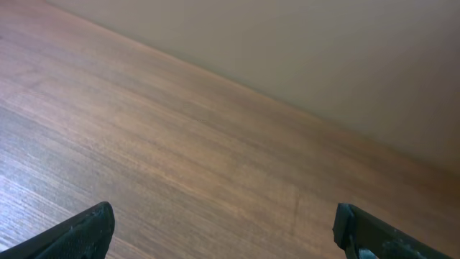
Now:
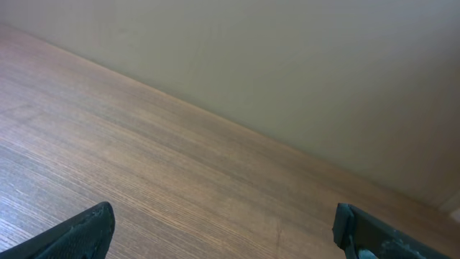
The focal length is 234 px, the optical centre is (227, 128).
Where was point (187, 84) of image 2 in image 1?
[199, 48]
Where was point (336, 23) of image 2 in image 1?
out of view
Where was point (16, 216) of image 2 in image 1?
[28, 180]
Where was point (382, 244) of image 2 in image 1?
on the gripper
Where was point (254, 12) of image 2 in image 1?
out of view
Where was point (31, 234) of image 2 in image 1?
[44, 198]
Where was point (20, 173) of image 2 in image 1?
[30, 138]
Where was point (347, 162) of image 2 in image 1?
[369, 131]
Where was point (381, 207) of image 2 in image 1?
[404, 177]
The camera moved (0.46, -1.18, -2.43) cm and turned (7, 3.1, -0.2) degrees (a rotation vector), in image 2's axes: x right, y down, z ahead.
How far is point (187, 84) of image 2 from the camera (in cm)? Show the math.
In image 1: (199, 48)
Lens distortion: small
Corrected for the turn = (199, 48) rotated by (-7, -3.1, 0.2) degrees = (187, 78)
Parallax in y = 78 - 84 = -6 px, too small to triangulate
Depth by eye ≈ 65.2 cm
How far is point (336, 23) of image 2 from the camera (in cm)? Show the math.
In image 1: out of view, so can't triangulate
Depth by eye ≈ 51.3 cm
